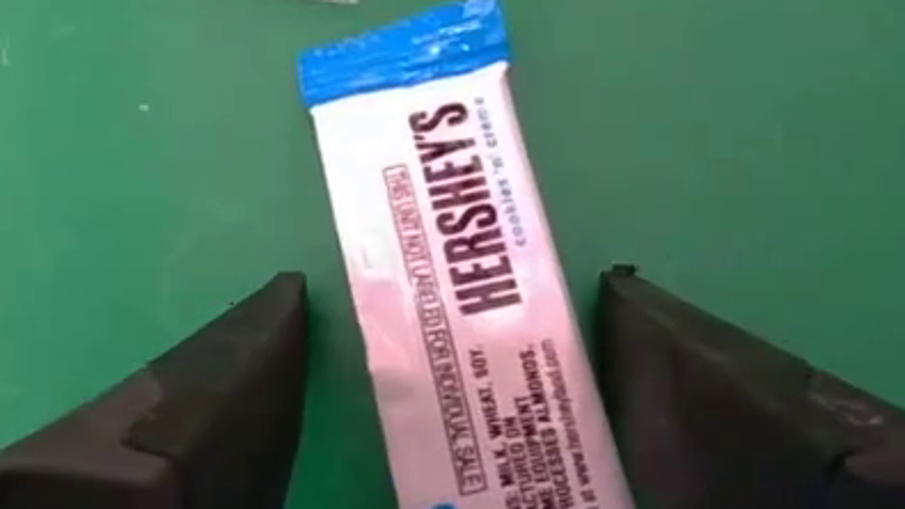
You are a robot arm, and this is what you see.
I want to know how far the blue-and-white candy bar at (473, 294) is from the camera. Answer: 9.8 centimetres
how much sideways and how much vertical for the gripper to target the blue-and-white candy bar at (473, 294) Answer: right by 0.1 centimetres / up by 0.7 centimetres
